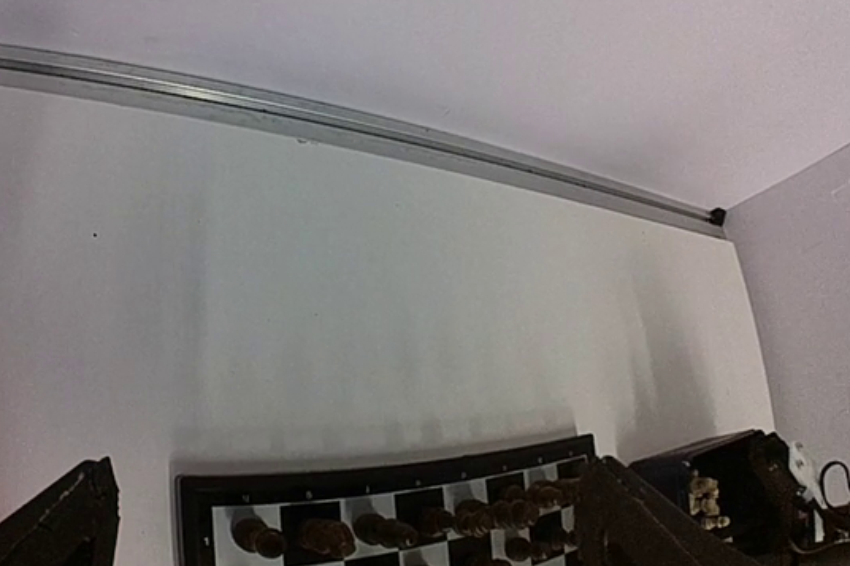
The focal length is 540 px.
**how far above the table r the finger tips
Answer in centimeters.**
The drop is 17.2 centimeters.

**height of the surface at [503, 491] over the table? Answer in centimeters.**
It's 1.9 centimeters up.

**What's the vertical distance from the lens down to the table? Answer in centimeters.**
It's 26.7 centimeters up.

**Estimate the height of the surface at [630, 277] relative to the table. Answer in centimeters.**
Its height is 0.0 centimeters.

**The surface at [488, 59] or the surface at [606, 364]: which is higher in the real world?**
The surface at [488, 59] is higher.

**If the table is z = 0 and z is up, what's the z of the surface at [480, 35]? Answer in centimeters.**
Its height is 9.1 centimeters.

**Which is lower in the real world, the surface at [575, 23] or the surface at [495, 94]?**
The surface at [495, 94] is lower.

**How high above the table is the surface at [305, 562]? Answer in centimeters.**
Its height is 1.5 centimeters.

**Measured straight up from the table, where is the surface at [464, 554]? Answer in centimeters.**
It's 1.5 centimeters up.

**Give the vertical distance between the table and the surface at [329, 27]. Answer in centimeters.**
It's 5.8 centimeters up.

